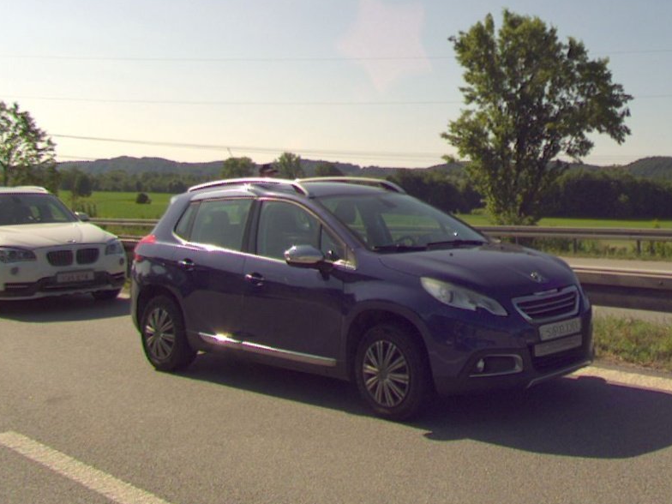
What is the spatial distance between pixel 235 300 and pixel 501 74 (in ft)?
80.0

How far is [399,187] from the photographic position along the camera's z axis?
7.14 m

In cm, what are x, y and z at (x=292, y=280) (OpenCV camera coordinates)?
(-28, 19, 603)

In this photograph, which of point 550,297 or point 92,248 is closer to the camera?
point 550,297

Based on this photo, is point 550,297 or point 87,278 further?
point 87,278

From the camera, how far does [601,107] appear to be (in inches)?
1103

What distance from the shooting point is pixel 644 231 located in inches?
834

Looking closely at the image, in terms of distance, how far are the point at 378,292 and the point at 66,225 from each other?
7913 millimetres

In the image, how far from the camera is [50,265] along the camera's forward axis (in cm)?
1108

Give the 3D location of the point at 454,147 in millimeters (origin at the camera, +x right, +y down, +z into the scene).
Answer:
(4216, -3585, 29597)

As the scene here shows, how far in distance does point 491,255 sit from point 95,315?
6533 mm

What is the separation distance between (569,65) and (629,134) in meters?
3.25

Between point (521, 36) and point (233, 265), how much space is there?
80.7 feet

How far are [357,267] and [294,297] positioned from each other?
1.97 ft

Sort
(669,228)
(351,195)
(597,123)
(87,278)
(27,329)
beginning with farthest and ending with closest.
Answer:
(597,123), (669,228), (87,278), (27,329), (351,195)

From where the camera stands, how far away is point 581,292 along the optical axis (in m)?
5.74

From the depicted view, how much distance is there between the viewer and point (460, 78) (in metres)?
31.8

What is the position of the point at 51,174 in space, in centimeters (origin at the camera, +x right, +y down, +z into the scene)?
(-2140, -589, 6862)

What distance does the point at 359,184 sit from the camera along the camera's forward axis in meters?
6.75

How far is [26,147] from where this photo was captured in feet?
222

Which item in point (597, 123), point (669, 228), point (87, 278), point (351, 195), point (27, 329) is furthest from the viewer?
point (597, 123)

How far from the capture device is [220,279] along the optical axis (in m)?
6.61

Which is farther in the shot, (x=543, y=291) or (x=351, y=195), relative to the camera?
(x=351, y=195)
